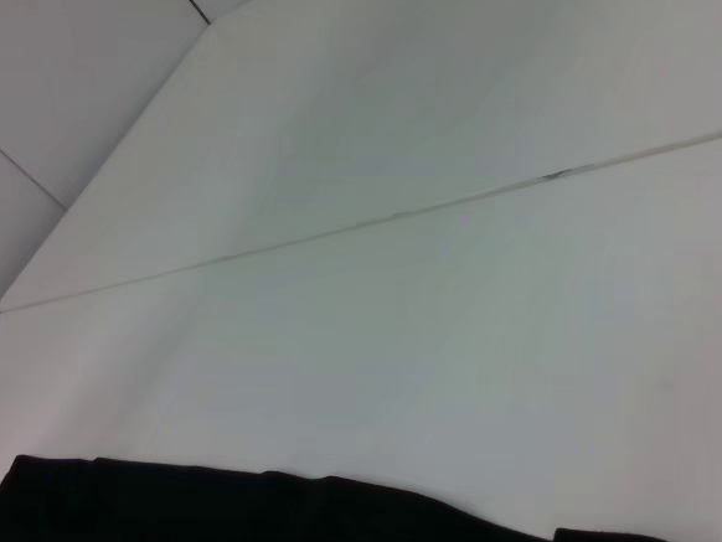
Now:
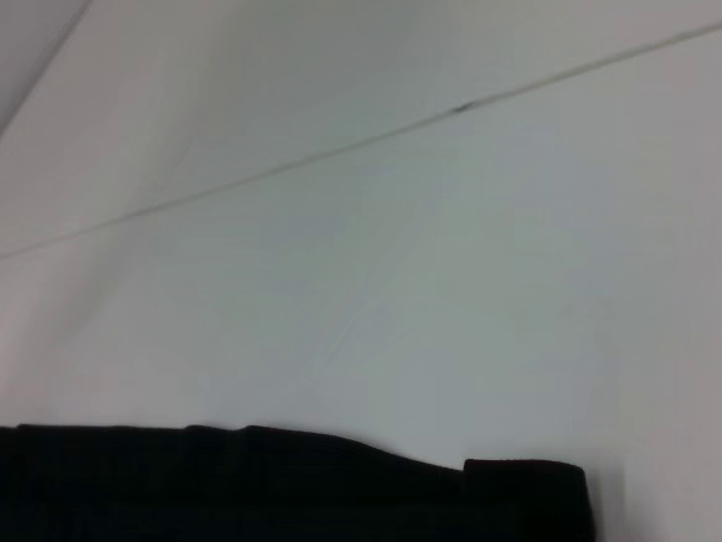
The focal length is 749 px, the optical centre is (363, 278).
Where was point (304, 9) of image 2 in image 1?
[391, 74]
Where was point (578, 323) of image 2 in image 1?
[674, 398]
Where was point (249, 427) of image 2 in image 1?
[329, 477]
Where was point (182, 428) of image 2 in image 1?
[260, 473]
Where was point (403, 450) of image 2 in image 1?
[488, 514]
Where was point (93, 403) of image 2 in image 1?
[171, 442]
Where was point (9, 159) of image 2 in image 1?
[96, 201]
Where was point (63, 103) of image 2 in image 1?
[152, 151]
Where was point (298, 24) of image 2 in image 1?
[385, 88]
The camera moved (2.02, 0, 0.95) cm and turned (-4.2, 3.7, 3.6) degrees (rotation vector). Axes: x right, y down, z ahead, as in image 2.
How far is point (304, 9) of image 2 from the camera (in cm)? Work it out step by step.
Same point in image 1: (391, 74)
Lens distortion: small
Corrected for the turn = (391, 74) rotated by (4.2, -3.7, -3.6) degrees = (328, 14)
Disparity in x = 328 - 304 = 24 px
Pixels from centre = 328 - 363 = -35 px
Depth = (focal length · move right - pixels from centre · move ahead) / disparity = (749 · 2.02 - (-35) · 0.95) / 24 = (1512.98 - (-33.25)) / 24 = 1546.23 / 24 = 64.4 cm
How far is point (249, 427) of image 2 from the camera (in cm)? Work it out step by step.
Same point in image 1: (329, 477)
Lens distortion: small
Corrected for the turn = (329, 477) rotated by (4.2, -3.7, -3.6) degrees = (292, 423)
Disparity in x = 292 - 249 = 43 px
Pixels from centre = 292 - 363 = -71 px
Depth = (focal length · move right - pixels from centre · move ahead) / disparity = (749 · 2.02 - (-71) · 0.95) / 43 = (1512.98 - (-67.45)) / 43 = 1580.43 / 43 = 36.8 cm
